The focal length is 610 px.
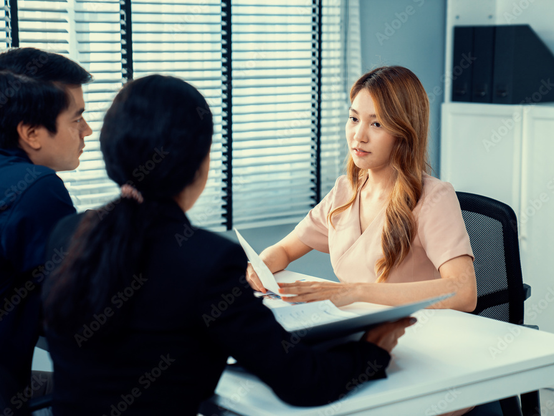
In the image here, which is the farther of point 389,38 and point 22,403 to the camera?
point 389,38

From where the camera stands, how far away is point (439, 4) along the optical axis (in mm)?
3537

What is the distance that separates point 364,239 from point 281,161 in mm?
1412

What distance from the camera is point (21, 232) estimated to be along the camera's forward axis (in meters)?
1.28

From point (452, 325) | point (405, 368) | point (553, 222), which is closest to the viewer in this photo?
point (405, 368)

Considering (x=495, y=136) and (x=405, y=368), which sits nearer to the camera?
(x=405, y=368)

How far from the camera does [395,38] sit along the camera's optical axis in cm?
339

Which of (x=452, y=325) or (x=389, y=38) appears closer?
(x=452, y=325)

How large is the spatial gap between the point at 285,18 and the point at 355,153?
149 cm

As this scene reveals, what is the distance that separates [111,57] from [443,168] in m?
1.88

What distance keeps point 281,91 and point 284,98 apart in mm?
39

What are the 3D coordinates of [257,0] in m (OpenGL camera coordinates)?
(-0.10, 1.02, -3.00)

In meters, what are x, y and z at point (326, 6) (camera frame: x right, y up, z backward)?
(0.26, 1.03, -3.13)

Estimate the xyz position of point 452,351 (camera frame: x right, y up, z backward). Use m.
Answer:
(0.37, -0.30, -1.28)

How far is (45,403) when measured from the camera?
1314mm

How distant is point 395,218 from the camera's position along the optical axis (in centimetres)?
174

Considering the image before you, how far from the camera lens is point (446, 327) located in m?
1.42

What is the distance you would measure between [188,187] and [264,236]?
228 cm

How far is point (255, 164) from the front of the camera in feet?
10.1

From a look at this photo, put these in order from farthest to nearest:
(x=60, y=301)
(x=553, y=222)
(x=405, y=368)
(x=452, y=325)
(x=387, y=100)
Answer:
(x=553, y=222)
(x=387, y=100)
(x=452, y=325)
(x=405, y=368)
(x=60, y=301)

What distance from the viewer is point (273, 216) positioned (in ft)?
10.5

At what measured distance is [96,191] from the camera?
8.84ft

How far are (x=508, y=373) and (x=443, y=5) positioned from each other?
2824 mm
